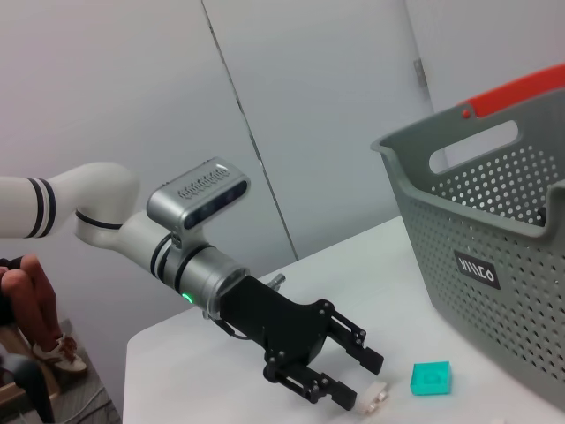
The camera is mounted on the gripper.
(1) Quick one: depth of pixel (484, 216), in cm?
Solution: It's about 37.9 centimetres away.
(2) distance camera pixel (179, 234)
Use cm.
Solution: Roughly 48.4 centimetres.
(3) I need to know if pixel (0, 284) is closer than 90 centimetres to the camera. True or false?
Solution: false
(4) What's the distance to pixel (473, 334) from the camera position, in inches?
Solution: Pixel (473, 334) sits about 19.6 inches away.
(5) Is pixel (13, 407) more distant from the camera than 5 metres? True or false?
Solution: false
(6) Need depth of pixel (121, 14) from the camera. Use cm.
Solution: I'd say 80.8 centimetres.
